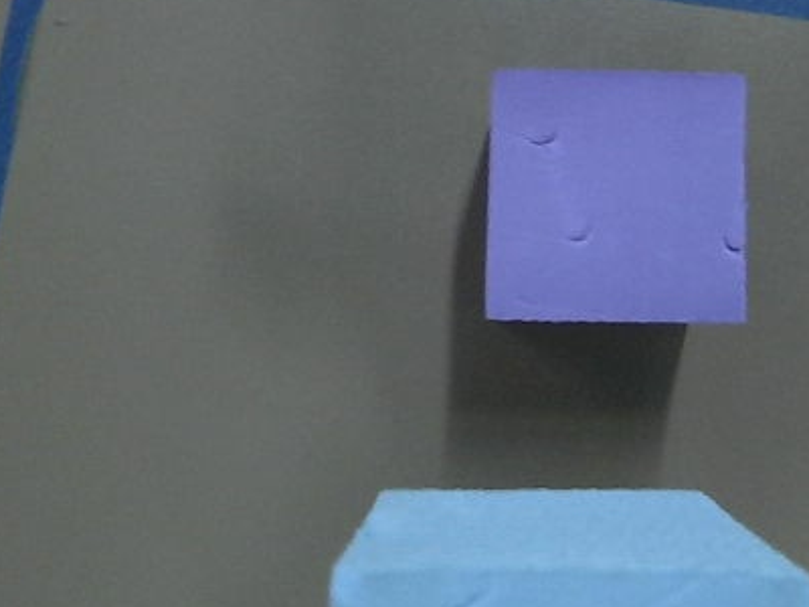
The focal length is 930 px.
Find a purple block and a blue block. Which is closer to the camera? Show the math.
Purple block: at (615, 197), depth ≈ 20.5 cm
Blue block: at (569, 601), depth ≈ 11.4 cm
Compare the depths: 11.4 < 20.5
Answer: blue block
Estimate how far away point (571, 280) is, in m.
0.203
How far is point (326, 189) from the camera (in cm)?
27.2
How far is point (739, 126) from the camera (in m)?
0.204
